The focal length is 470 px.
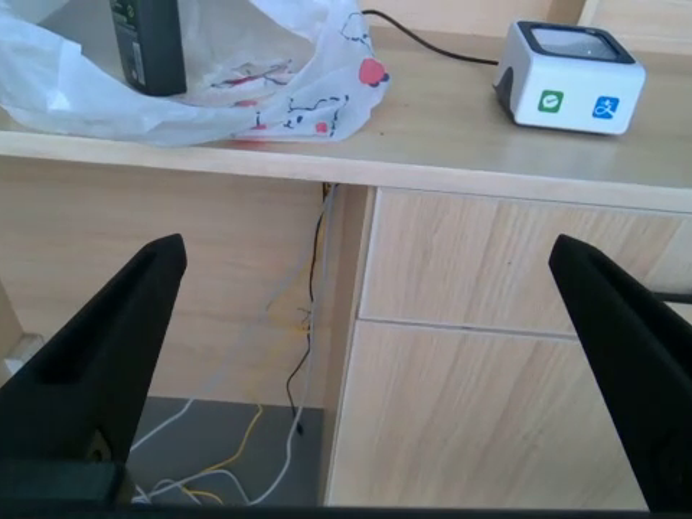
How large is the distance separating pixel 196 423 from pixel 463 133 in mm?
1047

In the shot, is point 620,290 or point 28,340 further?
point 28,340

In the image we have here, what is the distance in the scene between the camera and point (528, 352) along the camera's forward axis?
0.447 meters

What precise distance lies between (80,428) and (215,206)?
33.42 inches

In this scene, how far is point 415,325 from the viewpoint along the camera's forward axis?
1.401ft

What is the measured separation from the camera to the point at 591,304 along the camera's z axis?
114 millimetres

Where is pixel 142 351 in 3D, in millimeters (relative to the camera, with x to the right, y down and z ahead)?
(-44, 20, 100)

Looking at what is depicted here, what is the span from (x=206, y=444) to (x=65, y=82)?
1.062 m

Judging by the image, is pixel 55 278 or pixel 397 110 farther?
pixel 55 278

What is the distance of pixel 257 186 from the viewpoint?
0.860 meters

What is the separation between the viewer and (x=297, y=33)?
0.477 metres

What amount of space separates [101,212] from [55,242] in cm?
14.5

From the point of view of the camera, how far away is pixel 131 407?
9.4cm

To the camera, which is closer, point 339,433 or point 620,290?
point 620,290

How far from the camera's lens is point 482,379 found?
0.470 meters

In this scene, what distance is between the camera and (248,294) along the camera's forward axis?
101.4 centimetres

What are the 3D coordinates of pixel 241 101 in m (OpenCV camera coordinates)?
(-0.091, -0.135, 0.406)

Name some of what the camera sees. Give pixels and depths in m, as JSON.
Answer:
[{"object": "cabinet drawers", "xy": [525, 289], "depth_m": 0.400}]
